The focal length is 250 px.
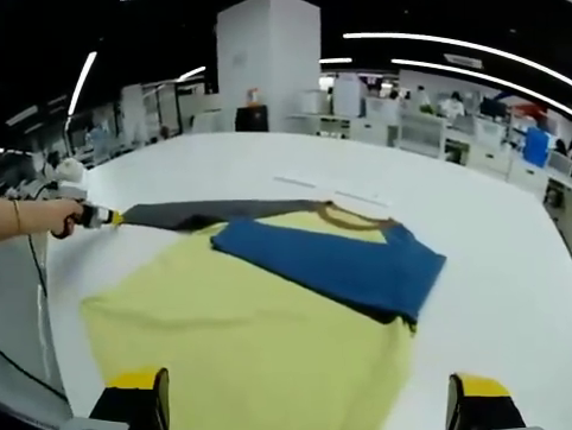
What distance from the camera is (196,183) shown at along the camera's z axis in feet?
2.13

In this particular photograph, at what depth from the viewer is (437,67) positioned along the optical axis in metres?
4.63

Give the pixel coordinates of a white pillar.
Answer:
[272,65]

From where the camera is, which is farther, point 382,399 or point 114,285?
point 114,285

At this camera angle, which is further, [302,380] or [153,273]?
[153,273]

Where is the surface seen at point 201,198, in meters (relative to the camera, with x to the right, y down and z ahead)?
(-0.188, -0.040, 0.540)

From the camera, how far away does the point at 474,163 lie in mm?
1700

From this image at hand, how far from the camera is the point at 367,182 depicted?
58.3cm

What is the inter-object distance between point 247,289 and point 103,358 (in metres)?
0.19

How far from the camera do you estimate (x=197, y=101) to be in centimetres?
489.6

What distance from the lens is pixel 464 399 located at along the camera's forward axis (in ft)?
0.18

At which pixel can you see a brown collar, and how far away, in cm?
(355, 215), 41.8 cm

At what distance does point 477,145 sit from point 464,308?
2.15 m

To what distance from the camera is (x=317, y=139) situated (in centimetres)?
112.7

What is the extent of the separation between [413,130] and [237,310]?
89.59 inches

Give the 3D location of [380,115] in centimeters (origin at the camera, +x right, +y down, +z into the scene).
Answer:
(90.5, -102.1, 225.8)

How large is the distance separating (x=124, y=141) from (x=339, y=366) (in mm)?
6038

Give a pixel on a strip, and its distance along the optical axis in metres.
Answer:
[326, 190], 0.537 metres

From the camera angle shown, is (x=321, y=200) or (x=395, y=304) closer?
(x=395, y=304)

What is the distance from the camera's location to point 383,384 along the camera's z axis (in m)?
0.16

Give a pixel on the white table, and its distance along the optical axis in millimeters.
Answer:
[503,263], 279 millimeters
